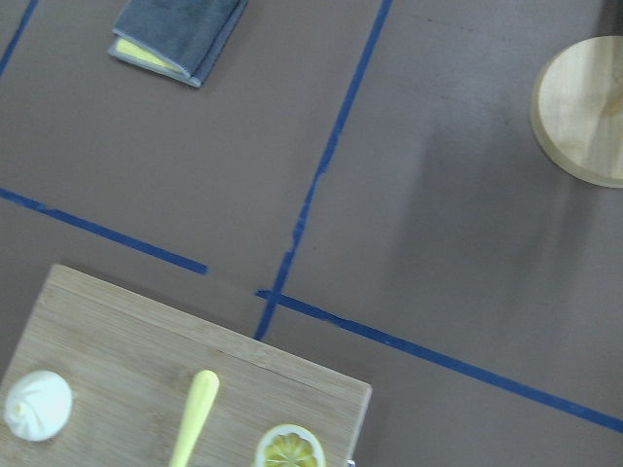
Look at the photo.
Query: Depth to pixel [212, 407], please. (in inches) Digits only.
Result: 15.6
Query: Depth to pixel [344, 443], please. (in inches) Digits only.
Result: 14.7
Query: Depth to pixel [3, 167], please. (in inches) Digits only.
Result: 19.7
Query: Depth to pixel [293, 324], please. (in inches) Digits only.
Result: 16.4
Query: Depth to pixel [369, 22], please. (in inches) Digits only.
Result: 18.6
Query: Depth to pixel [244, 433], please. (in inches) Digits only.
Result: 15.2
